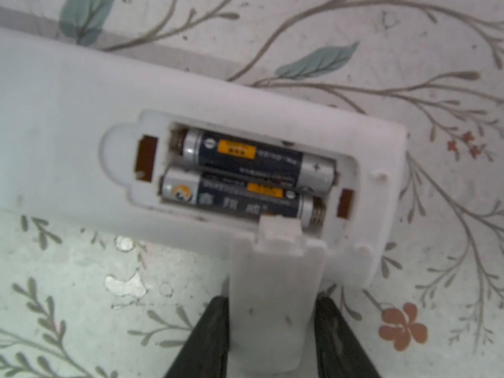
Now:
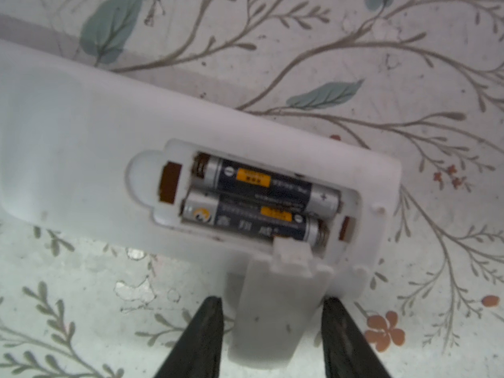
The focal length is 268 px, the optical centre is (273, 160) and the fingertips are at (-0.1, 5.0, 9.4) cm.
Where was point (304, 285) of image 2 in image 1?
[295, 266]
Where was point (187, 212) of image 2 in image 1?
[166, 191]
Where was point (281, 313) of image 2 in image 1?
[277, 303]
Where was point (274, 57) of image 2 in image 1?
[258, 25]
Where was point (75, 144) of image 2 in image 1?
[46, 121]
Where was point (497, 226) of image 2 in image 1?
out of view
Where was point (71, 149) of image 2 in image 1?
[42, 127]
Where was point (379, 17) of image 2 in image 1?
out of view
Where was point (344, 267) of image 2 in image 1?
[344, 246]
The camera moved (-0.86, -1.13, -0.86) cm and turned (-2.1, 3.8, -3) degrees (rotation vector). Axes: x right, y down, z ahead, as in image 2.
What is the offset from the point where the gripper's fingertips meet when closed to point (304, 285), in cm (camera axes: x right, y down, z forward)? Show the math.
Match in image 1: (295, 266)
Lens distortion: small
With the camera's turn undone = (295, 266) rotated by (2.1, -3.8, 3) degrees = (272, 255)
Parallax in x = 272 − 304 = -32 px
Pixels from centre = 272 − 273 = -1 px
Depth = (focal length × move right − pixels from centre × move ahead) ÷ parallax = (268 × (-0.86) − (-1) × (-0.86)) ÷ (-32) = (-230.48 − 0.86) ÷ (-32) = -231.34 ÷ (-32) = 7.2 cm
Right of the camera ≈ 0.8 cm
Down from the camera ≈ 3.2 cm
From the fingertips = (right, down, depth) − fingertips = (0.8, 3.2, 7.2) − (-0.1, 5.0, 9.4) = (0.9, -1.8, -2.2) cm
Would closing now pinch that exact spot? no
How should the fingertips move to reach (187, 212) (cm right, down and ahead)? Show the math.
Match in image 1: (166, 191)
Lens distortion: small
With the camera's turn undone = (166, 191) rotated by (2.1, -3.8, 3) degrees = (144, 176)
Parallax in x = 144 − 187 = -43 px
Pixels from centre = 144 − 273 = -129 px
Depth = (focal length × move right − pixels from centre × move ahead) ÷ parallax = (268 × (-0.86) − (-129) × (-0.86)) ÷ (-43) = (-230.48 − 110.94) ÷ (-43) = -341.42 ÷ (-43) = 7.9 cm
Right of the camera = (x − centre x) × depth ÷ focal length = (187 − 273) × 7.9 ÷ 268 = -2.5 cm
Down from the camera = (y − centre y) × depth ÷ focal length = (212 − 160) × 7.9 ÷ 268 = 1.5 cm
From the fingertips = (right, down, depth) − fingertips = (-2.5, 1.5, 7.9) − (-0.1, 5.0, 9.4) = (-2.4, -3.5, -1.5) cm
Would closing now pinch that exact spot? no
